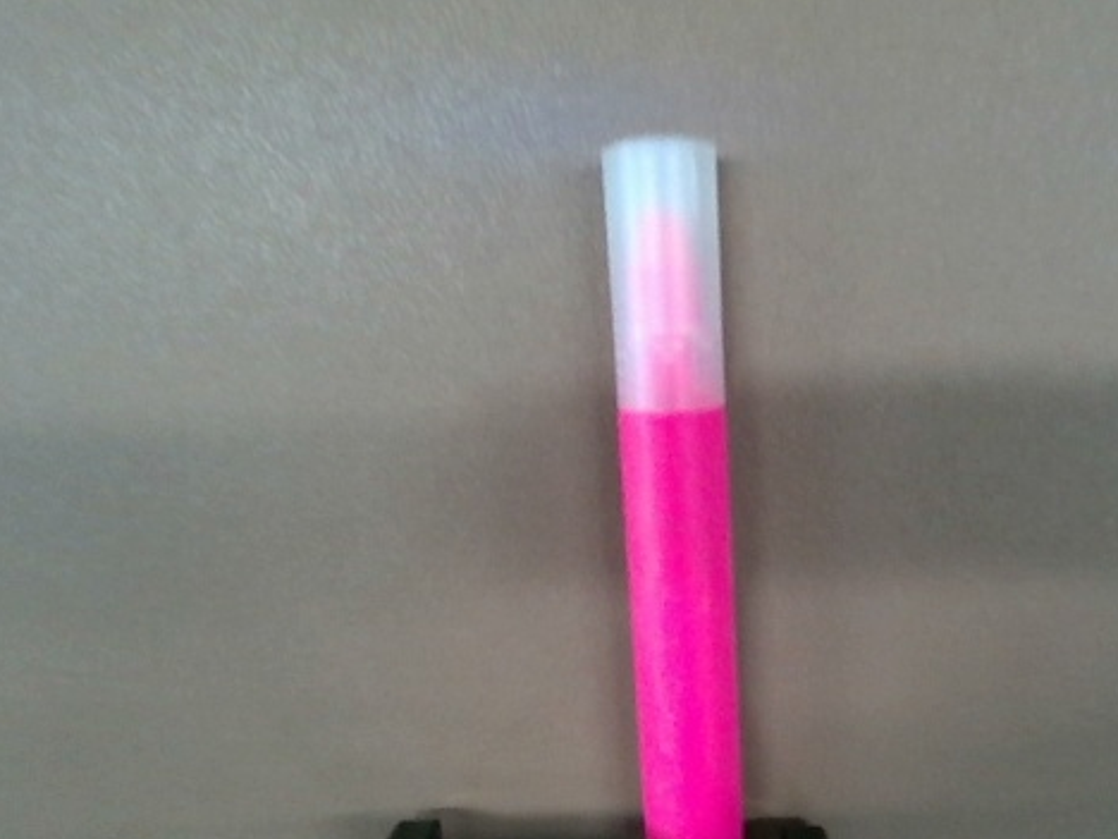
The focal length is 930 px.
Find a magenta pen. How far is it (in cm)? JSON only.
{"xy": [660, 180], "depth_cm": 11.9}
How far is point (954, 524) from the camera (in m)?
0.142
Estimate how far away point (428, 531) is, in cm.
14.4
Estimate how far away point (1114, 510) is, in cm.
14.1
